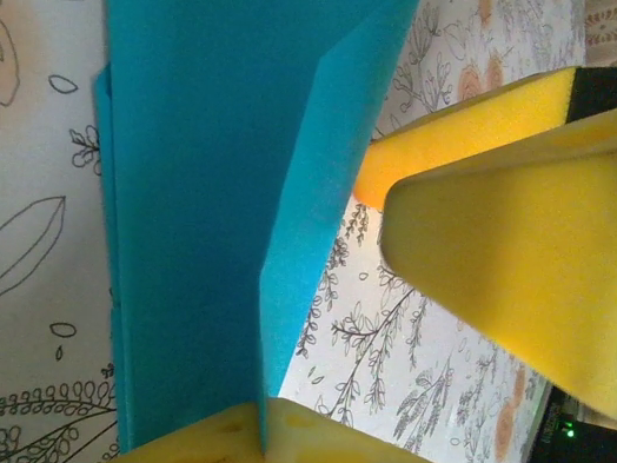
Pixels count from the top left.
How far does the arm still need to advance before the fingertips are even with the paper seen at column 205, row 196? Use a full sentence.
The remaining forward travel before the fingers are even with the paper seen at column 205, row 196 is 0.007 m.

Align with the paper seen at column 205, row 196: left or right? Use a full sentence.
Relative to the end effector, the paper seen at column 205, row 196 falls on the left.

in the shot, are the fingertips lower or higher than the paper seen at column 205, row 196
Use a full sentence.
The fingertips are lower in the shot.

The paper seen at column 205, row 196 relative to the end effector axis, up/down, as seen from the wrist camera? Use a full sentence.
In the gripper's own frame, the paper seen at column 205, row 196's up/down displacement from the approach line is 0.046 m up.

